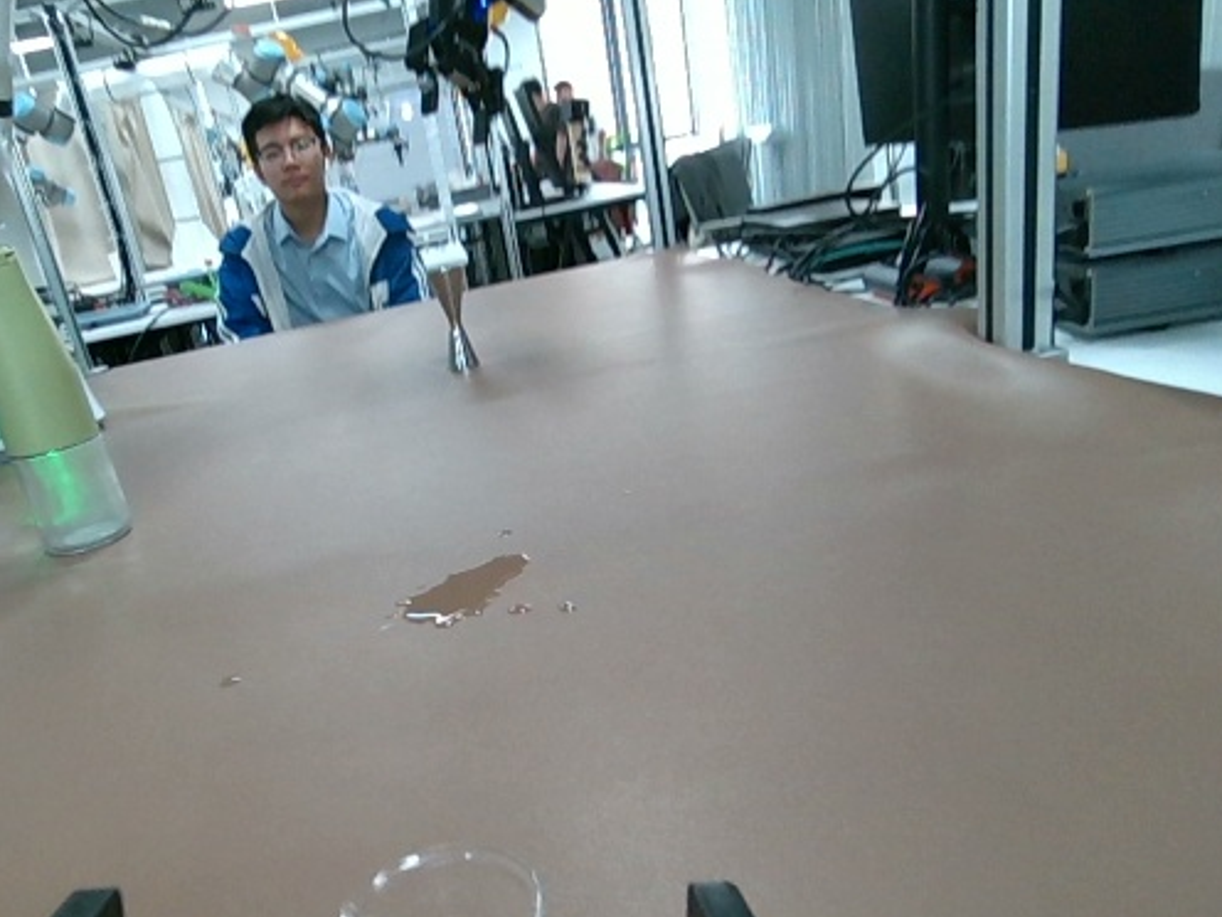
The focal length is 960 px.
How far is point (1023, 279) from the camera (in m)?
0.711
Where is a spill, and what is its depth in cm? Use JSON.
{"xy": [464, 592], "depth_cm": 54.5}
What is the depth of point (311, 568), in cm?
63.3
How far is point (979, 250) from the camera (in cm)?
73.5
